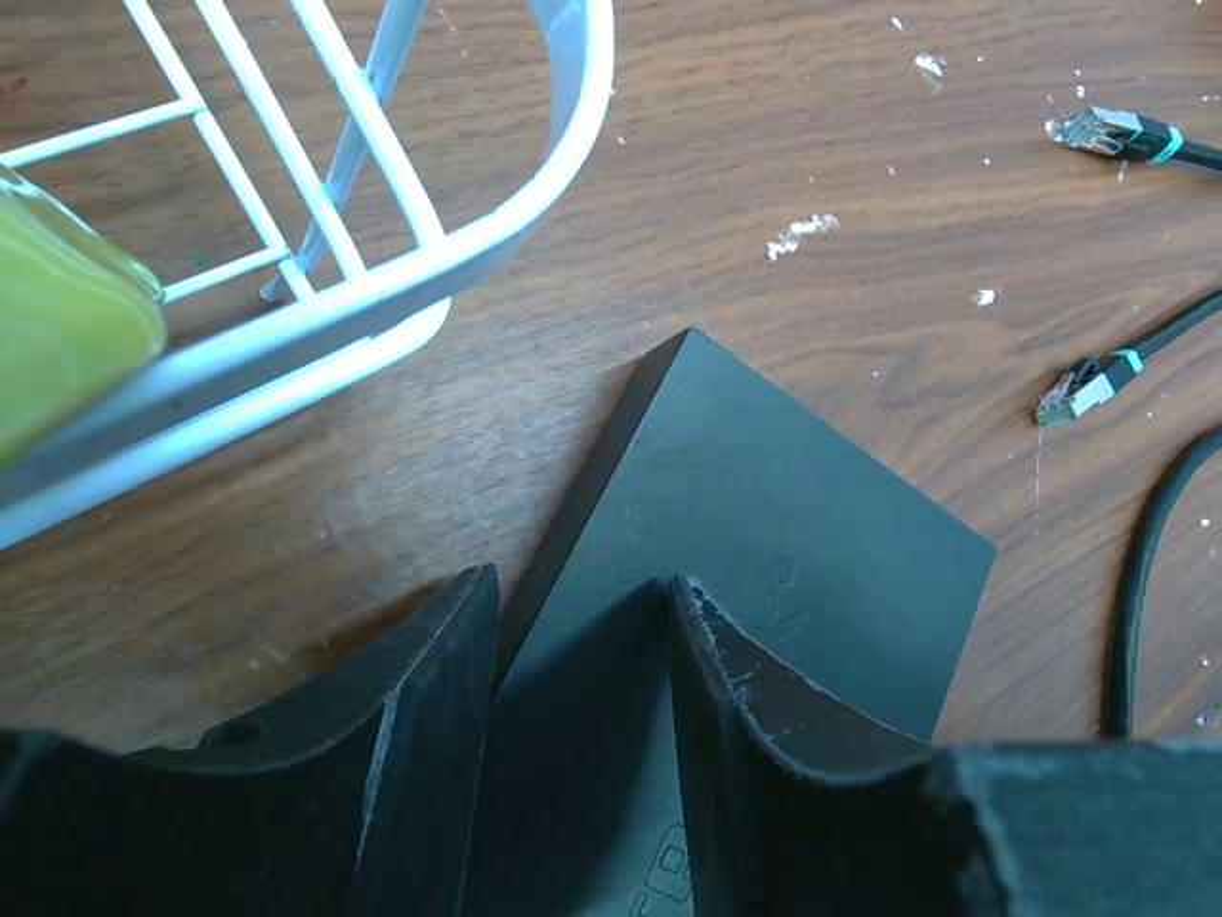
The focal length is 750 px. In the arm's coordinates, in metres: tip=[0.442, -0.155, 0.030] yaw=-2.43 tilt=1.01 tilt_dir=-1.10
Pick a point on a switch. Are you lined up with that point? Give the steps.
Switch: pixel (802, 516)
Spot straight below the gripper: (582, 587)
Gap right in the image ≈ 0.050 m
Gap up in the image ≈ 0.015 m
Image right, in the arm's axes = (cos(yaw), sin(yaw)) = (cos(-2.43), sin(-2.43)) = (-0.757, -0.653)
Image up, in the arm's axes = (-sin(yaw), cos(yaw)) = (0.653, -0.757)
Move = gap right * image right + gap up * image up = 0.050 * (-0.757, -0.653) + 0.015 * (0.653, -0.757) = (-0.028, -0.044) m
Target = tip + move = (0.442, -0.155) + (-0.028, -0.044) = (0.414, -0.199) m
Length of the move = sqrt((-0.028)^2 + (-0.044)^2) = 0.052 m
Lined up (within 0.02 m)? 0.052 >= 0.02, so no
